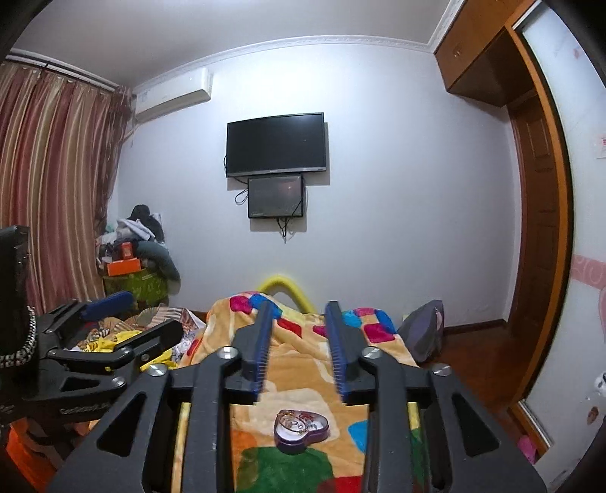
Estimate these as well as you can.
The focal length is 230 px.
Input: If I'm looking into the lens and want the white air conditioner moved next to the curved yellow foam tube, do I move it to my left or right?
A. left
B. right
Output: A.
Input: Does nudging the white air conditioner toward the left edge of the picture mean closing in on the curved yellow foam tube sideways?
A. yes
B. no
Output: B.
